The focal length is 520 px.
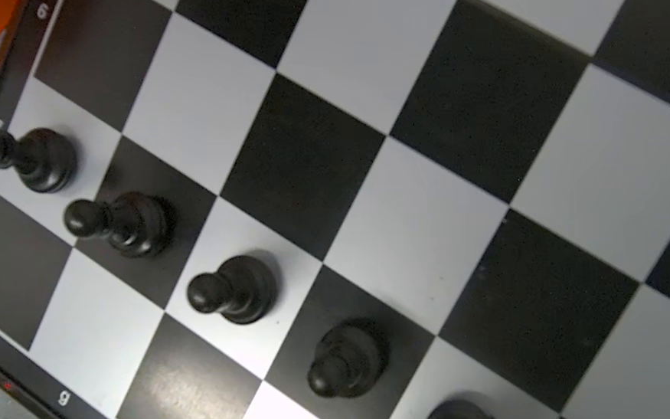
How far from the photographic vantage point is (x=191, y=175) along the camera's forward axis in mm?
135

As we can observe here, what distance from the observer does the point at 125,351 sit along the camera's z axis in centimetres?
13.6

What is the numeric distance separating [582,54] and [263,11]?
7.4 centimetres

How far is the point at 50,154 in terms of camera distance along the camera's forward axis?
5.51 inches

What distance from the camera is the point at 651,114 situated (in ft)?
0.352

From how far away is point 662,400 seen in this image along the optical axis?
10.0 cm

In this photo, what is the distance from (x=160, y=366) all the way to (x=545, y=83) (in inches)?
4.43

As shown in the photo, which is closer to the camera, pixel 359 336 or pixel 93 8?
pixel 359 336

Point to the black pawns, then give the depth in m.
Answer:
(235,288), 0.119 m

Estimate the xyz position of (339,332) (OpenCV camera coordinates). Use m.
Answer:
(0.001, 0.027, 0.116)

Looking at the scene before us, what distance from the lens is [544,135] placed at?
0.113 metres

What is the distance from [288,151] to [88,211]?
46 mm

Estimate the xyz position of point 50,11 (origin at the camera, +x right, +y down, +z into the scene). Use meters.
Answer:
(-0.075, -0.048, 0.151)

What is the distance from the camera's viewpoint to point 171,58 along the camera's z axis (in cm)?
14.0

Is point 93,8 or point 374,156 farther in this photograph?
point 93,8

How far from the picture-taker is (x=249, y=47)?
134mm

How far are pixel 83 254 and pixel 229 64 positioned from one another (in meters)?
0.061
